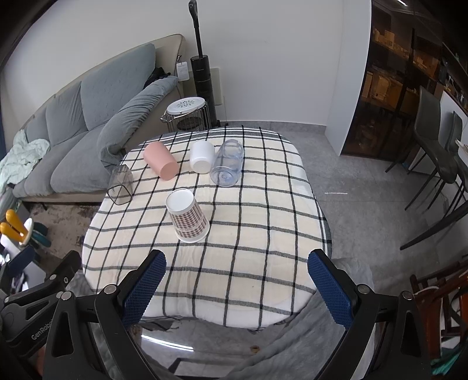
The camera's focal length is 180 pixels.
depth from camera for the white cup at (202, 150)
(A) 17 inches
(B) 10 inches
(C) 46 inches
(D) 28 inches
A
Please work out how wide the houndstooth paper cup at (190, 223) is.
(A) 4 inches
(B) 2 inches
B
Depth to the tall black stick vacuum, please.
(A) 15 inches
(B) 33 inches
B
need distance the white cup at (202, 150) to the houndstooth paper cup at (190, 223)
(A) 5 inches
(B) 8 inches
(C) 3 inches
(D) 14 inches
B
